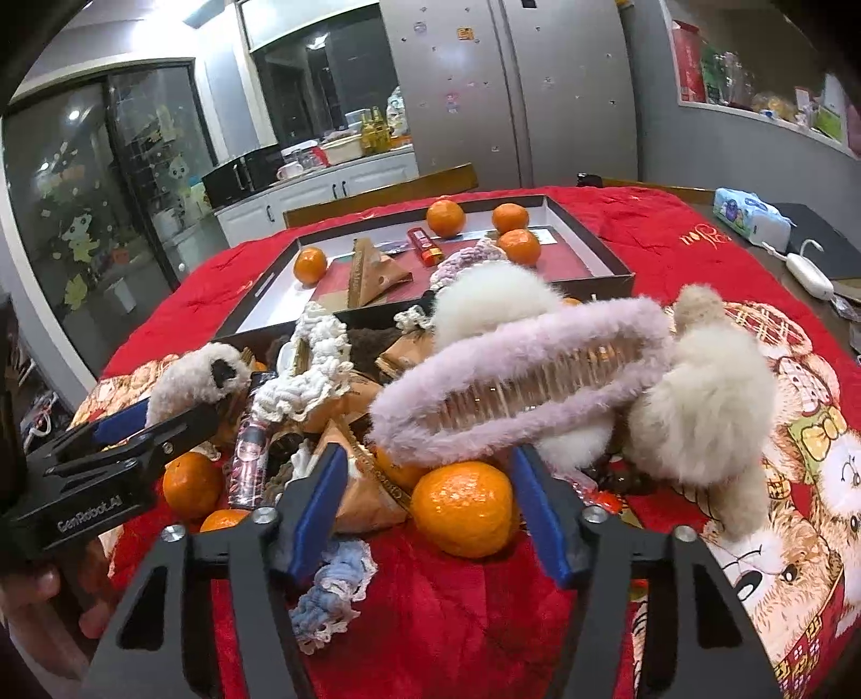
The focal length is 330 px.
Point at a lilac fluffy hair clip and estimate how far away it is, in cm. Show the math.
Position in the image: (527, 379)
Edges: (502, 325), (538, 436)
Span in the image = √((538 − 502)² + (436 − 325)²) = 117 px
True span ≈ 4.4 cm
Distance = focal length × true span ÷ span in the image = 330 × 4.4 ÷ 117 = 12.4 cm
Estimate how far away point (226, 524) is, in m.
0.102
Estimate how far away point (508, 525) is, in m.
0.105
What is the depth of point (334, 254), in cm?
38.5
